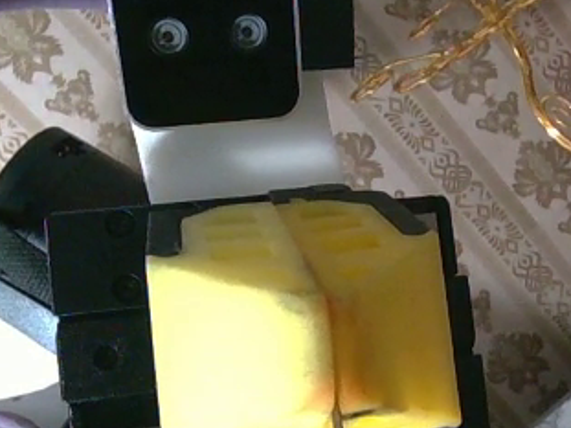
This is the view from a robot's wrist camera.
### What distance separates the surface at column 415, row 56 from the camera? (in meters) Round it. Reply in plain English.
Depth: 0.66 m.

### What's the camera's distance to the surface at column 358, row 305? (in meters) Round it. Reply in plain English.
Looks like 0.10 m.

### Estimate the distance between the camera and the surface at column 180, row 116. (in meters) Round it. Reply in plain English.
Approximately 0.18 m.

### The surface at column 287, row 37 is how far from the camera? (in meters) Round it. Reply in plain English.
Approximately 0.18 m.

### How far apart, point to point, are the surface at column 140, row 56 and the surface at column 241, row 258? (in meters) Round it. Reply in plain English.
0.08 m or so.

